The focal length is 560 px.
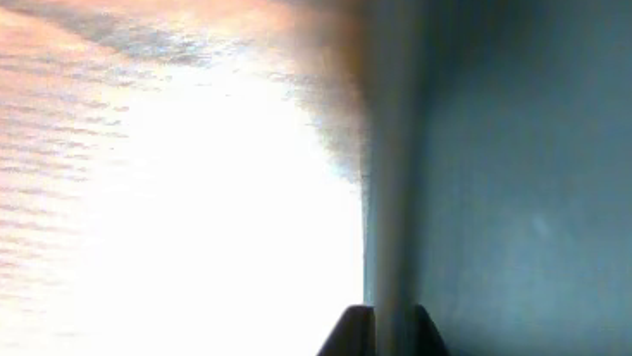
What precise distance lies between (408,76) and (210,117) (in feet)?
0.15

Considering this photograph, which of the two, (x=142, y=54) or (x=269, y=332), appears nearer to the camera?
(x=142, y=54)

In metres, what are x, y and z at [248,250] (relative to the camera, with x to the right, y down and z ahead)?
(-0.016, 0.018, 0.142)

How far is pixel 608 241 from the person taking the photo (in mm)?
127

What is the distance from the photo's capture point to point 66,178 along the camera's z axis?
140 mm

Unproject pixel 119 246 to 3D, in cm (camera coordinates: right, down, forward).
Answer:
(-4.8, 1.7, 14.6)

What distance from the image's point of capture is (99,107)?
0.13 m

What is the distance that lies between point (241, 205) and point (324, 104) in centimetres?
3.2

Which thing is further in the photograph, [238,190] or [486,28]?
[238,190]

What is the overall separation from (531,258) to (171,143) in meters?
0.09

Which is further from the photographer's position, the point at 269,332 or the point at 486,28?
the point at 269,332

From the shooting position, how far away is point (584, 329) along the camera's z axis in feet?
0.45

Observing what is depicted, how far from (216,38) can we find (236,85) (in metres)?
0.01

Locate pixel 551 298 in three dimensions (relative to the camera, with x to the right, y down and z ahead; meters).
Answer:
(0.058, 0.030, 0.134)

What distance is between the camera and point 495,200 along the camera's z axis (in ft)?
0.41

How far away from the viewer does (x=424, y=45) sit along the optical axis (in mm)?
116

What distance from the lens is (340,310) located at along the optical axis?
0.15m

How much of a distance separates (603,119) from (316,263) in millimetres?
76

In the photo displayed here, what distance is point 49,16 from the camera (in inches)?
4.97

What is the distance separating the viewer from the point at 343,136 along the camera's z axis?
0.422 feet
